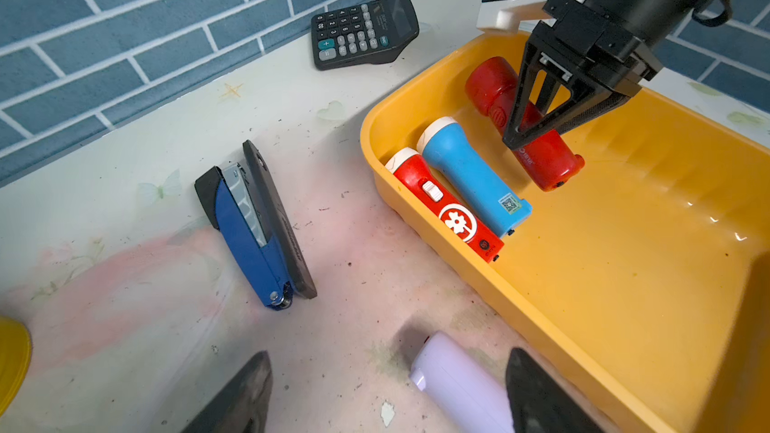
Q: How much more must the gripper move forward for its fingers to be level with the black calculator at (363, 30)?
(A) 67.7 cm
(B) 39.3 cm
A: B
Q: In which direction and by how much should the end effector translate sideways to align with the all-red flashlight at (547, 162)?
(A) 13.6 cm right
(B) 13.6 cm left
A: A
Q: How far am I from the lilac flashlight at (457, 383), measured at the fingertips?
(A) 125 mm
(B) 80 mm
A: A
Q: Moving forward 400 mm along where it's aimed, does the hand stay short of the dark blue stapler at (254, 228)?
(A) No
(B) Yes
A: A
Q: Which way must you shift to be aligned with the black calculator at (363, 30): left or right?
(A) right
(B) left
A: B
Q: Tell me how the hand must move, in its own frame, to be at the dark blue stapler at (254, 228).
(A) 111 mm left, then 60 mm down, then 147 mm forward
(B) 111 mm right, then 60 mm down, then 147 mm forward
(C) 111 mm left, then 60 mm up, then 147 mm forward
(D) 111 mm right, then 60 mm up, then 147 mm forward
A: A
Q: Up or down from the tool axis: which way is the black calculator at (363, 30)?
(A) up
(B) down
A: A
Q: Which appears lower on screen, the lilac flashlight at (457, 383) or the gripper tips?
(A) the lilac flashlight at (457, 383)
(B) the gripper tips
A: A
